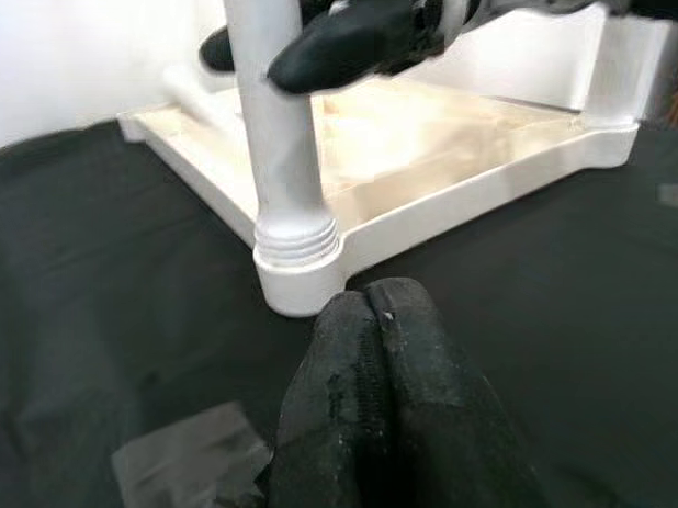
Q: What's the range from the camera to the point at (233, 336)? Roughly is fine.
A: The camera is 249 mm from the point at (233, 336).
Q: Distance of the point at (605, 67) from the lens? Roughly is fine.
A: Close to 362 mm.
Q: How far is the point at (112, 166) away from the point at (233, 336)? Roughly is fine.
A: My estimate is 335 mm.
